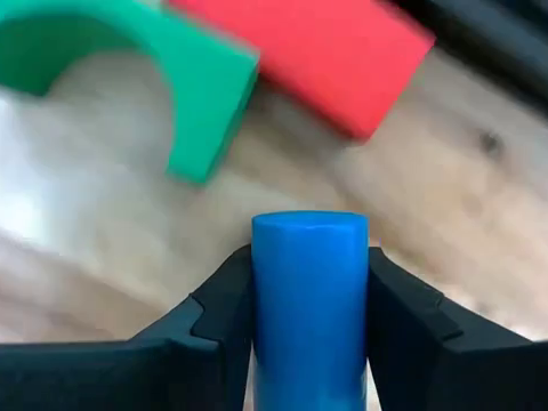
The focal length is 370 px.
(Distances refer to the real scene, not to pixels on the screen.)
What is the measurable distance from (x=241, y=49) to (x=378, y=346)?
6.9cm

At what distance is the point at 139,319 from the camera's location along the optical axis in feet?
0.354

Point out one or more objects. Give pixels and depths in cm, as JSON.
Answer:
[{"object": "small blue cylindrical block", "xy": [311, 284], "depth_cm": 7.8}, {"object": "red rectangular block", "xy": [312, 51], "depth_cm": 8.0}, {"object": "green arch-shaped block", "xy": [192, 86], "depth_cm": 7.2}]

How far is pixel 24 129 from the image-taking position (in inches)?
3.76

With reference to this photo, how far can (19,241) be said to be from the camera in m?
0.101

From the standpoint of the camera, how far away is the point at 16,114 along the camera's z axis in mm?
95

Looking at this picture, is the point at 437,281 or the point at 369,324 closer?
the point at 369,324

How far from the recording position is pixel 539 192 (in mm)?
109

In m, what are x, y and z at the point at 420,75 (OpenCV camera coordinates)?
(0.040, -0.035, 0.100)

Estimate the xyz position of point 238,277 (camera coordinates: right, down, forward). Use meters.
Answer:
(-0.008, 0.016, 0.083)

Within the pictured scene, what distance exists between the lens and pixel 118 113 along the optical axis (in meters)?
0.097

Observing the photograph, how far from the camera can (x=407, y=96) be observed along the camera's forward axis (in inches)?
4.00

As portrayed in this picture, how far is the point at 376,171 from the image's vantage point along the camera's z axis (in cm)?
10.5

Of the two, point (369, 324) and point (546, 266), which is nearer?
point (369, 324)

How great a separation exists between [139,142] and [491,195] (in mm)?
102

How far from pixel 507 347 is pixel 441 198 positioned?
7.0cm

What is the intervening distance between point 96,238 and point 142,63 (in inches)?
1.91
